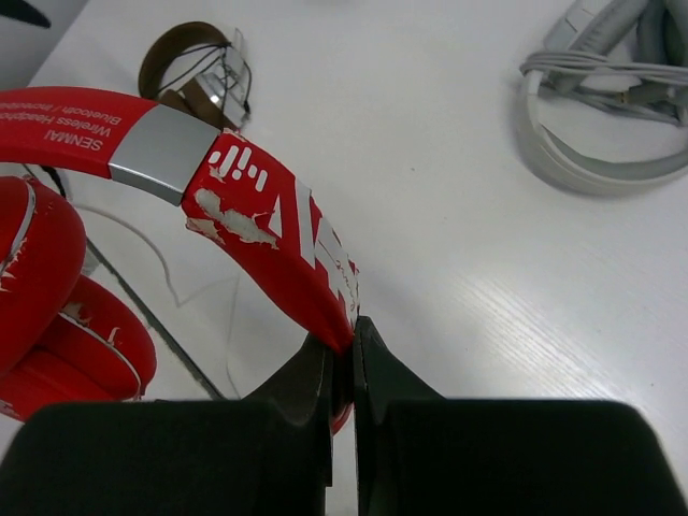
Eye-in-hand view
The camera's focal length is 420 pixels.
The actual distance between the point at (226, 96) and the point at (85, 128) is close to 18.4 inches.
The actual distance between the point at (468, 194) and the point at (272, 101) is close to 11.1 inches.
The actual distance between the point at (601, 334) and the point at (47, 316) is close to 17.5 inches.
